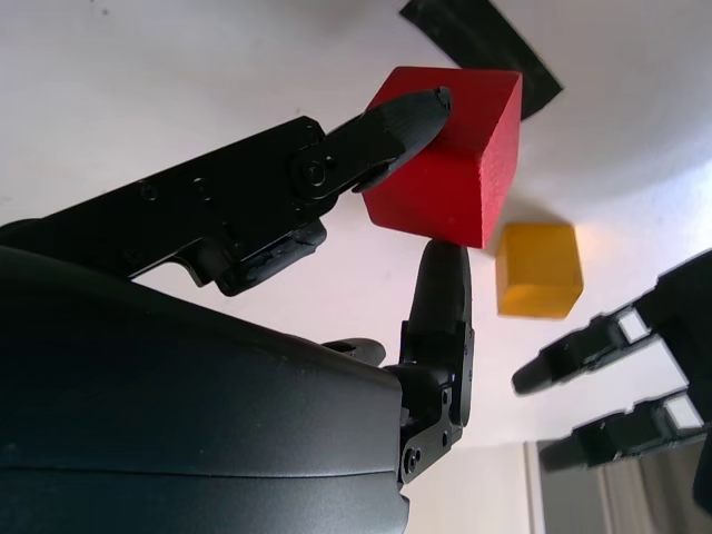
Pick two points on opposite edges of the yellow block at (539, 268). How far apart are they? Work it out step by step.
True size ≈ 6.3 cm
Edges: (539, 225), (539, 317)
Size in the image = 317 - 225 = 92 px
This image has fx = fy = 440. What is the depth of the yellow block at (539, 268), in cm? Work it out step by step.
Depth = focal length * true size / size in the image = 440 * 6.3 / 92 = 30.1 cm
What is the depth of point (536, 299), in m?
0.288
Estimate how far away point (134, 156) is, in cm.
28.9
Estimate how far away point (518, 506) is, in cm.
99.5
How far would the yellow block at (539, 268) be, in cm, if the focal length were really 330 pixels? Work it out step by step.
Depth = focal length * true size / size in the image = 330 * 6.3 / 92 = 22.6 cm
